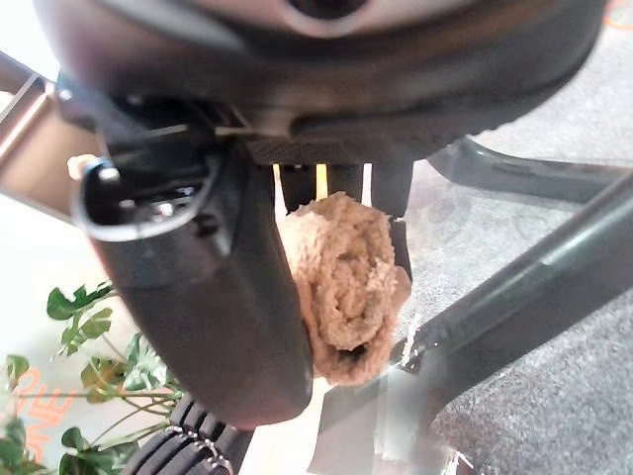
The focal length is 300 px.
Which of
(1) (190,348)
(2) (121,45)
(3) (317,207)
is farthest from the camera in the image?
(3) (317,207)

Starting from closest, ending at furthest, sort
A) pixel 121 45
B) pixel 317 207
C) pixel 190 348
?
1. pixel 121 45
2. pixel 190 348
3. pixel 317 207

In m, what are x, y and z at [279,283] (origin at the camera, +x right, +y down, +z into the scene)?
(-0.009, 0.009, 0.076)

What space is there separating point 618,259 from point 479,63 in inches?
10.67

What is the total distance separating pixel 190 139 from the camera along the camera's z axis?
0.054m

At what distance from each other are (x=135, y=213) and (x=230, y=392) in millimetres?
55

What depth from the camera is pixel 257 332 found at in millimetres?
73

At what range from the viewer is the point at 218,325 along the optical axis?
69 millimetres

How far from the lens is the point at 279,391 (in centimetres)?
8.7

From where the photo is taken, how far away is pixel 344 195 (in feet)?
0.312

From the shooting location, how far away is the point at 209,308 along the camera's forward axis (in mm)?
65

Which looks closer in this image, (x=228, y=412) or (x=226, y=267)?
(x=226, y=267)

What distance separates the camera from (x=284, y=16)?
0.042 m

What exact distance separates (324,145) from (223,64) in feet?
0.088

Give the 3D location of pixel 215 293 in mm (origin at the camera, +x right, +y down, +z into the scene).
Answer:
(-21, 10, 64)

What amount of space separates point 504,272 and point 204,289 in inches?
11.55

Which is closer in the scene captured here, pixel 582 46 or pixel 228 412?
pixel 582 46

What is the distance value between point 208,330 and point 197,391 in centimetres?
2.3

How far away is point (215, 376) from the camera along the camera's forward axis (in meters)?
0.078

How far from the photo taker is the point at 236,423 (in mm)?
91

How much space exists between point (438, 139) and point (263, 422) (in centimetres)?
9.2

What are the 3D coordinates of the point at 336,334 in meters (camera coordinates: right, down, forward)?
(0.006, 0.025, 0.084)

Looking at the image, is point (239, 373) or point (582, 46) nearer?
point (582, 46)
